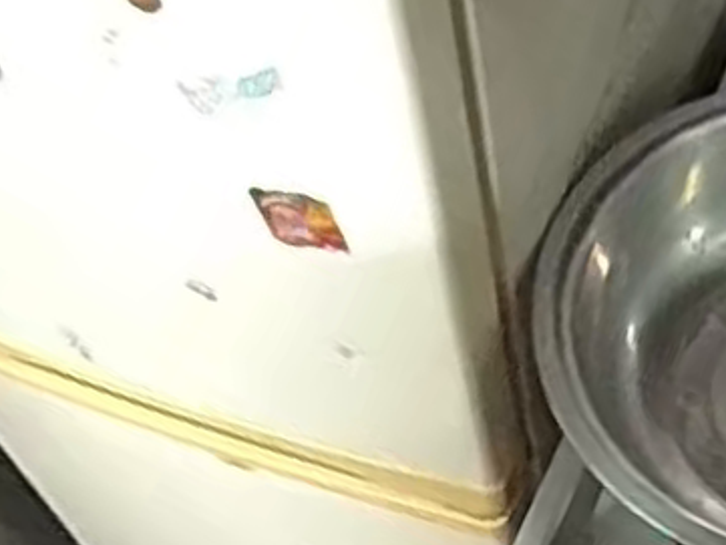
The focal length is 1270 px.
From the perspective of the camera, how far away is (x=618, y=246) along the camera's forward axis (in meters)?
0.74

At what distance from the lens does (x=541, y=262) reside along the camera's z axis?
2.379 ft

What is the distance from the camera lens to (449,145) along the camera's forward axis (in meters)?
0.60

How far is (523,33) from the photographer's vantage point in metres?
0.72

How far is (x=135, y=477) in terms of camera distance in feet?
3.92

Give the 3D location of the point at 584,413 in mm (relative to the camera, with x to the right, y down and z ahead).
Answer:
(118, 75, 662)

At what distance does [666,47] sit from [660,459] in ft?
1.01

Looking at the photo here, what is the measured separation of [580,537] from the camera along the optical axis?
72.8cm

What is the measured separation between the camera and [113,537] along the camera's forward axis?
1.26 m

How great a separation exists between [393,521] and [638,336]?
53.5 centimetres

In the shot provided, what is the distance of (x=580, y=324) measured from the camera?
2.435 feet

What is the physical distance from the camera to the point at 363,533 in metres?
1.23

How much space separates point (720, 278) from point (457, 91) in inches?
11.50

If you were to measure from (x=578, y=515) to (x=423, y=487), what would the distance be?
142 millimetres

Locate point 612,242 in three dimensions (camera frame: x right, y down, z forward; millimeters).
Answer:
(148, -18, 738)

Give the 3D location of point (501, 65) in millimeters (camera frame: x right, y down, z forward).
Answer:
(80, -117, 719)
